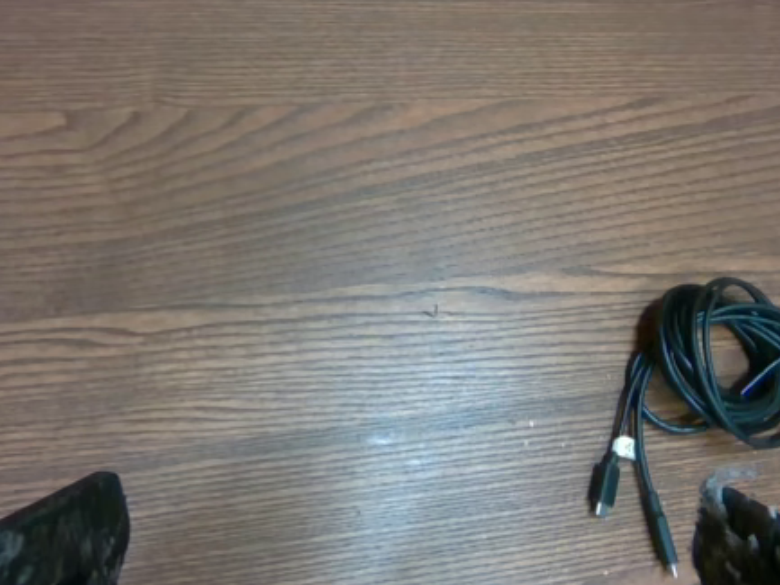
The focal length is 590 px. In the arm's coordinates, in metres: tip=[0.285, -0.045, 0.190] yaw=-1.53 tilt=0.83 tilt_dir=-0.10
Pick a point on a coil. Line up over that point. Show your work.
Coil: pixel (734, 360)
Spot straight below the gripper: (353, 518)
Error right in the picture ≈ 0.217 m
Error up in the picture ≈ 0.087 m
Picture right, in the arm's axes = (cos(yaw), sin(yaw)) = (cos(-1.53), sin(-1.53)) = (0.041, -0.999)
Picture up, in the arm's axes = (-sin(yaw), cos(yaw)) = (0.999, 0.041)
Move = error right × picture right + error up × picture up = 0.217 × (0.041, -0.999) + 0.087 × (0.999, 0.041) = (0.096, -0.213) m
Target = tip + move = (0.285, -0.045) + (0.096, -0.213) = (0.381, -0.258) m
Length of the move = √(0.096² + (-0.213)²) = 0.234 m
Lined up before the move (within 0.02 m)? 0.234 ≥ 0.02, so no
